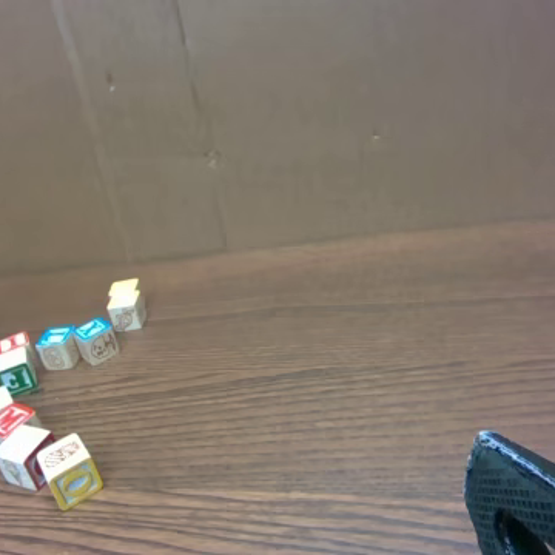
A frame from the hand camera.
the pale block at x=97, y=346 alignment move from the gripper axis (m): 0.119 to the left, 0.184 down
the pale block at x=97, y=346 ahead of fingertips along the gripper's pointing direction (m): 0.328
